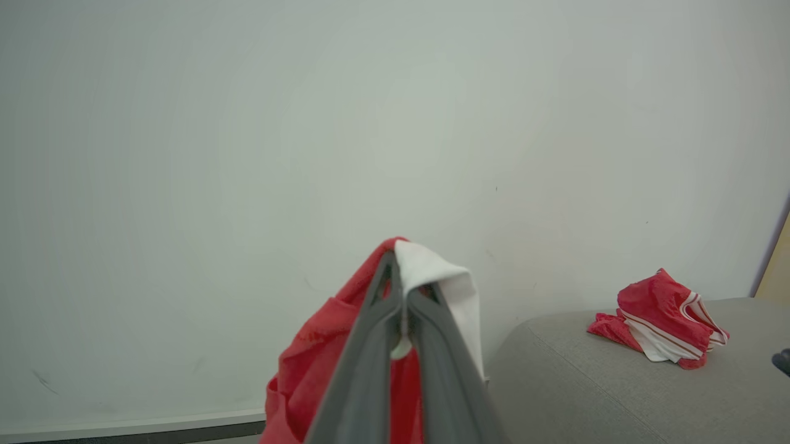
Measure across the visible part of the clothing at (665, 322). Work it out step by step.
Physical span ≈ 13.3 cm
Edges: (644, 353), (689, 290)
Span in the image = sqrt((689 - 644)^2 + (353 - 290)^2) = 77 px
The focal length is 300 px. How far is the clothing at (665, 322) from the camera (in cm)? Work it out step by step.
Distance from the camera = focal length * physical span / span in the image = 300 * 13.3 / 77 = 51.8 cm
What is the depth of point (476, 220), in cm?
69.8
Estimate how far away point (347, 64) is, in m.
0.531
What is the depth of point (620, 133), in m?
0.753
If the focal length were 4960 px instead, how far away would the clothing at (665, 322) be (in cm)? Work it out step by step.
Distance from the camera = focal length * physical span / span in the image = 4960 * 13.3 / 77 = 856.7 cm
